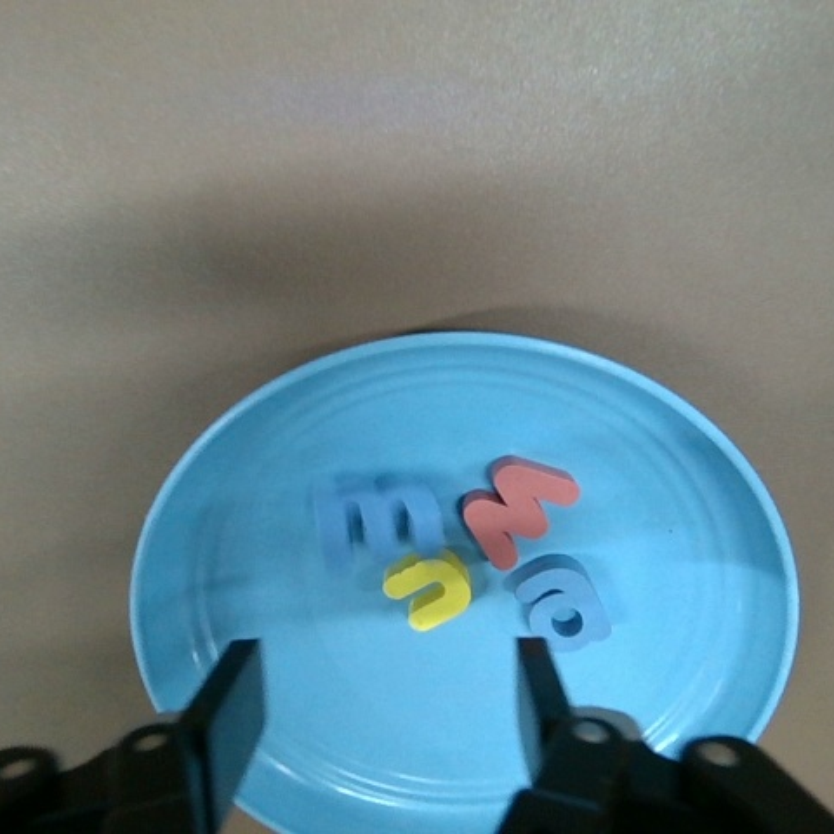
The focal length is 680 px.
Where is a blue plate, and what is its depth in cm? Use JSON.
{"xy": [391, 720], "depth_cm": 23.4}
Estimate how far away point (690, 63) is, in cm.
16.4
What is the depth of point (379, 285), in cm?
18.6
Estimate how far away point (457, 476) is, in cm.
20.0
